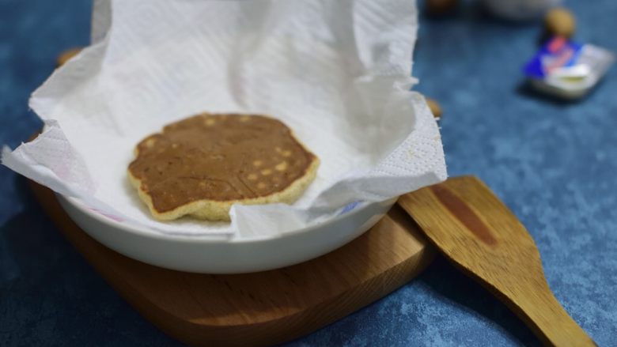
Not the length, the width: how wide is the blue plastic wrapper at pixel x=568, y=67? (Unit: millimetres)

The true width of the blue plastic wrapper at pixel x=568, y=67 is 45 millimetres.

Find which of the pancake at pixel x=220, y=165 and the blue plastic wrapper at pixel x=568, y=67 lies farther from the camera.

Of the pancake at pixel x=220, y=165 and the blue plastic wrapper at pixel x=568, y=67, the more distant from the viewpoint is the blue plastic wrapper.

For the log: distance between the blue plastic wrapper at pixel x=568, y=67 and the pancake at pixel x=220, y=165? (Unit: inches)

In the real scene, the blue plastic wrapper at pixel x=568, y=67 and the pancake at pixel x=220, y=165 are separated by 11.9 inches, point to point.

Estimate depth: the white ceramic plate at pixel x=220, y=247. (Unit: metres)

The distance from the camera to the white ceramic plate at pixel x=220, y=247 is 0.521 metres.

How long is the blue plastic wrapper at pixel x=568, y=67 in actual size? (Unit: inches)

Tip to tip, the blue plastic wrapper at pixel x=568, y=67 measures about 2.6 inches.

